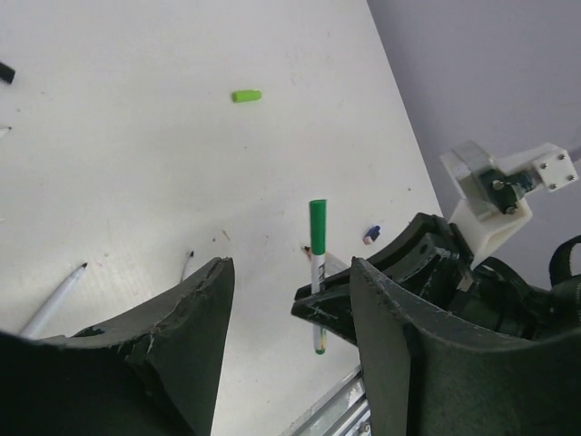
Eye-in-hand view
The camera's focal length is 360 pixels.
Question: Determine if the end effector, advanced 70 centimeters along its pointing direction, would still be short of the light green cap at (x=242, y=95). True or false?
Answer: false

Question: Which direction and how far sideways to align the fingertips with the light green cap at (x=242, y=95)?
Answer: 6.6 centimeters left

